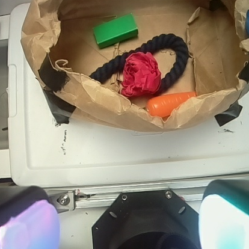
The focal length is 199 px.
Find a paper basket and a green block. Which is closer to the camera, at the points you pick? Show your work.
Paper basket: pixel (118, 110), depth ≈ 15.7 cm
Green block: pixel (115, 30), depth ≈ 27.9 cm
Compare the depths: 15.7 < 27.9
Closer: paper basket
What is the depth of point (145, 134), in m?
0.284
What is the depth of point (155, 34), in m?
0.296
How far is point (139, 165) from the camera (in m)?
0.279
